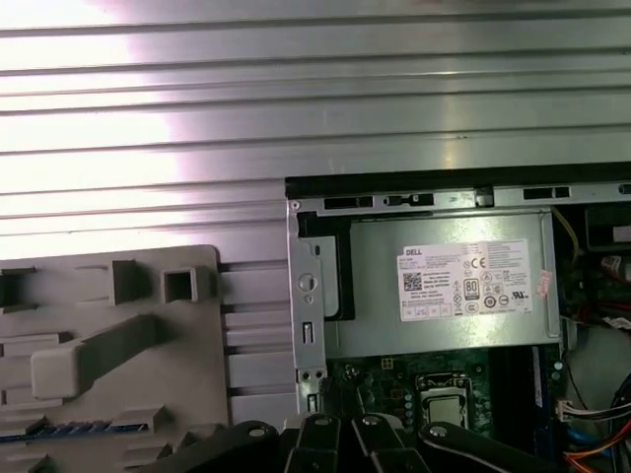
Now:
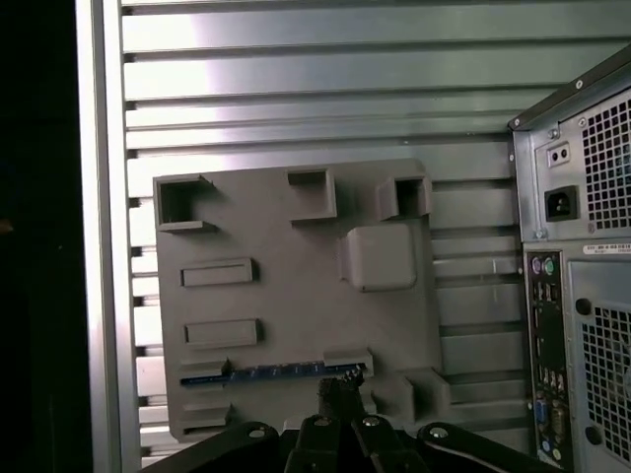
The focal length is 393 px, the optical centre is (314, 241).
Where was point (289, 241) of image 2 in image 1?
[98, 316]
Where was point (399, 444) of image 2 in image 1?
on the gripper
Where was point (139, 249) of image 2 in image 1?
out of view
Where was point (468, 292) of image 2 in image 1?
[258, 359]
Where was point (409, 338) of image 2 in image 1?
[201, 399]
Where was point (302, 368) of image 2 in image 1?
[98, 426]
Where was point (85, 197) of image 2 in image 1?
out of view
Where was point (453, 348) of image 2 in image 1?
[243, 407]
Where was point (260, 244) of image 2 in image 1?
[74, 318]
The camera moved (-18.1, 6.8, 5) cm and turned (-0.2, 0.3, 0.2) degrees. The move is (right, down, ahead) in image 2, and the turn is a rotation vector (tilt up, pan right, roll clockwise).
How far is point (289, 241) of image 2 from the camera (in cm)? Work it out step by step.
In image 1: (98, 316)
Lens distortion: small
Corrected for the turn = (98, 316) rotated by (0.2, -0.3, -0.2) degrees = (96, 316)
Shift in x = 96 − 289 = -193 px
Pixels from centre = 96 − 314 = -218 px
Depth = (focal length × move right − pixels from centre × move ahead) ÷ shift = (393 × (-18.1) − (-218) × 5) ÷ (-193) = (-7113.3 − (-1090)) ÷ (-193) = -6023.3 ÷ (-193) = 31.2 cm
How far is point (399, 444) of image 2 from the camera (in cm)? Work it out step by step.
In image 1: it moves with the camera, so can't triangulate
Depth ≈ 10.1 cm
